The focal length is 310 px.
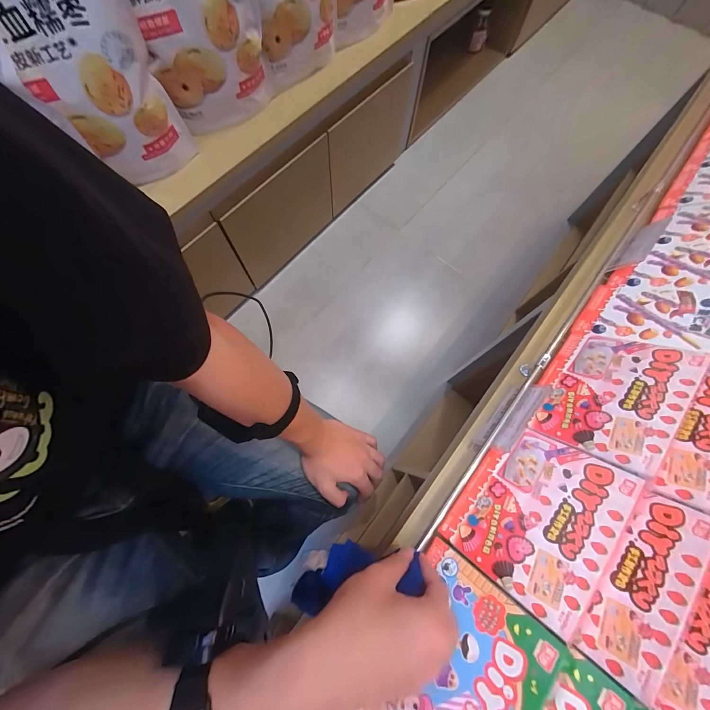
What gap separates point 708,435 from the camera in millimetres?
290

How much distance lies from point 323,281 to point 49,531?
988mm

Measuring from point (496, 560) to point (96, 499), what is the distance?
41.3cm

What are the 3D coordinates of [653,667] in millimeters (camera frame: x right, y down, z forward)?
(219, 229, 225)

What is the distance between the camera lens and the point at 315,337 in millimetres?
1091

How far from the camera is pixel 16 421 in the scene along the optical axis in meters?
0.160

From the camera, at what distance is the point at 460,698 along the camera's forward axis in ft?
0.798

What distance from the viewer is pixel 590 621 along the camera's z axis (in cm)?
25.9

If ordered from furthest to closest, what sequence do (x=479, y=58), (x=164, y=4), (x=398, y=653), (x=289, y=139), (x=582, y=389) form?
(x=479, y=58)
(x=289, y=139)
(x=164, y=4)
(x=582, y=389)
(x=398, y=653)

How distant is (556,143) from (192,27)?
4.980 ft

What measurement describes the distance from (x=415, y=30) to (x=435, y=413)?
1250 mm

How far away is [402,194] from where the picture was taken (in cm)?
136.3

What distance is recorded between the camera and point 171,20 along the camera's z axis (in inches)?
23.41

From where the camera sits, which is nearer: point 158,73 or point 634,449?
point 634,449

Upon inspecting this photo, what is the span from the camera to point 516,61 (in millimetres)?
1477

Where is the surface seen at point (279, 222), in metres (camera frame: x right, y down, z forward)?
(-0.317, -0.555, 1.292)

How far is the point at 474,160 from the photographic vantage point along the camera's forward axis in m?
1.332

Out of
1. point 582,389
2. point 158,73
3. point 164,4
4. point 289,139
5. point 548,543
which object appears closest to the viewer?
point 548,543

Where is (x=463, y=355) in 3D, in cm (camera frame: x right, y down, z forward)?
(36.2, 0.1, 103.2)

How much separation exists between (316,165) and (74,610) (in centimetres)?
119.2

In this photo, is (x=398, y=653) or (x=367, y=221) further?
(x=367, y=221)

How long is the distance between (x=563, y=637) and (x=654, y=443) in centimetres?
18.2
